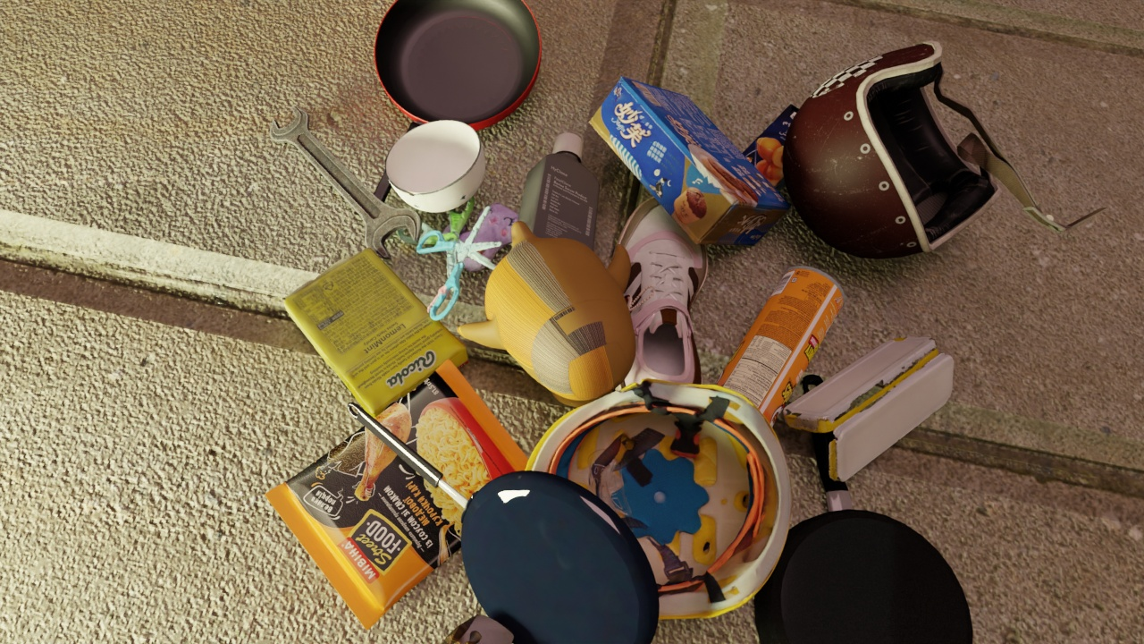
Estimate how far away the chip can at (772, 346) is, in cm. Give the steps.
Edges: (824, 272), (746, 398)
True size across the line of sight ≈ 15.9 cm
Apparent size = √((824 − 746)² + (398 − 272)²) = 148 px
Focal length ≈ 820 px
Depth = focal length × true size ÷ apparent size = 820 × 15.9 ÷ 148 = 88.1 cm
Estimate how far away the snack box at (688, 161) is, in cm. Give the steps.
Edges: (615, 83), (761, 239)
True size across the line of sight ≈ 24.7 cm
Apparent size = √((761 − 615)² + (239 − 83)²) = 214 px
Depth = focal length × true size ÷ apparent size = 820 × 24.7 ÷ 214 = 94.6 cm
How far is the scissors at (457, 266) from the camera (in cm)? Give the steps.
Edges: (490, 206), (432, 320)
True size across the line of sight ≈ 13.8 cm
Apparent size = √((490 − 432)² + (320 − 206)²) = 128 px
Depth = focal length × true size ÷ apparent size = 820 × 13.8 ÷ 128 = 88.4 cm
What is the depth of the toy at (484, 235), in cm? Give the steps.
Edges: (505, 206), (448, 271)
True size across the line of sight ≈ 10.1 cm
Apparent size = √((505 − 448)² + (271 − 206)²) = 86 px
Depth = focal length × true size ÷ apparent size = 820 × 10.1 ÷ 86 = 96.3 cm
